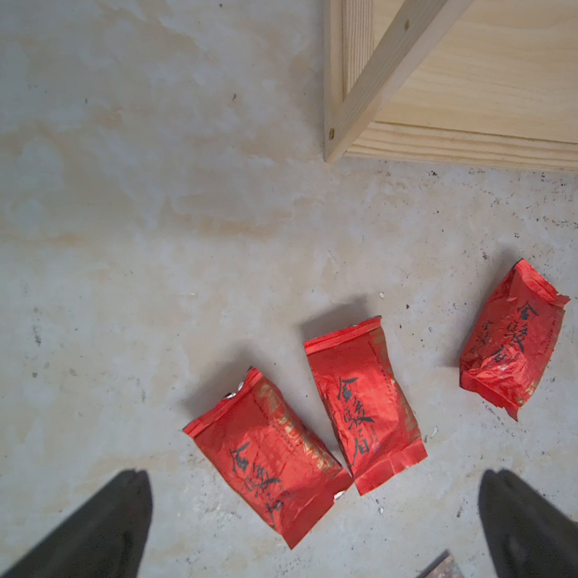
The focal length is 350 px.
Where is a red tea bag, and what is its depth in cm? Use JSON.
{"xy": [277, 464], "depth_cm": 20.9}
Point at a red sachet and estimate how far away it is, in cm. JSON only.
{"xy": [368, 409], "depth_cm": 22.9}
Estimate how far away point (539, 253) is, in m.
0.285
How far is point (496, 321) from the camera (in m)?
0.250
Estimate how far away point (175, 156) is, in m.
0.222
